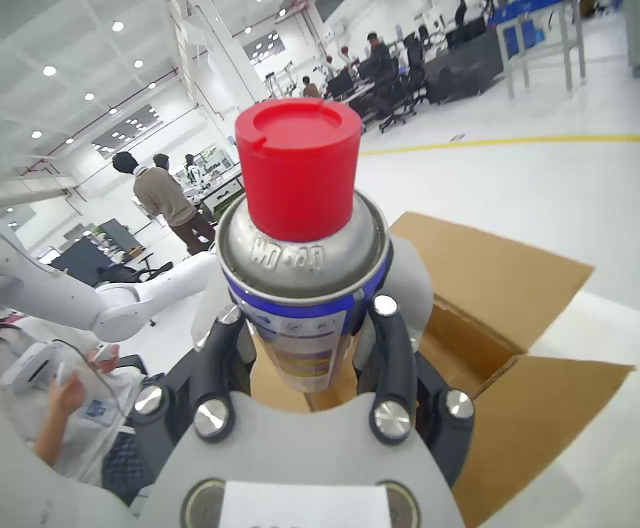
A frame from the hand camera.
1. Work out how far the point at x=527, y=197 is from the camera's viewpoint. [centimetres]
141.9 cm
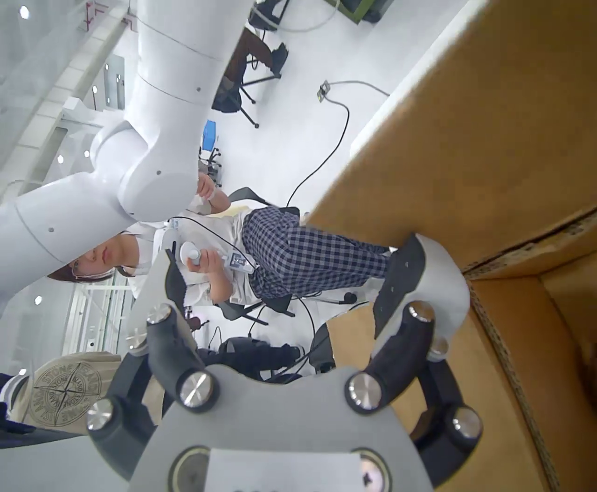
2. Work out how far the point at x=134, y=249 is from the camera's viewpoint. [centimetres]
70.5 cm
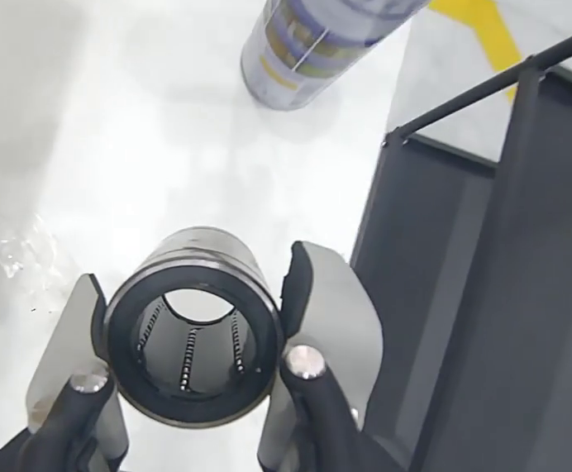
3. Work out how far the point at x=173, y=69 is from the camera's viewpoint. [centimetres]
28.6 cm
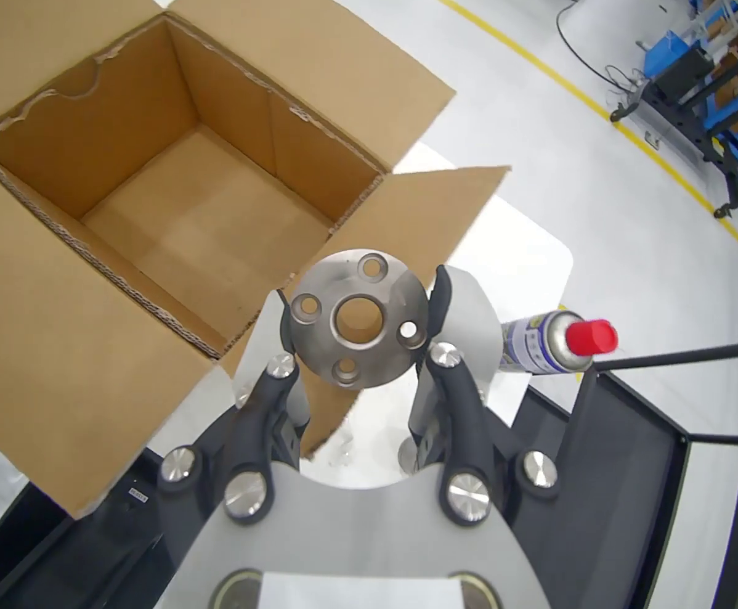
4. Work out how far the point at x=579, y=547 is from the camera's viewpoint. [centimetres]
61.0 cm
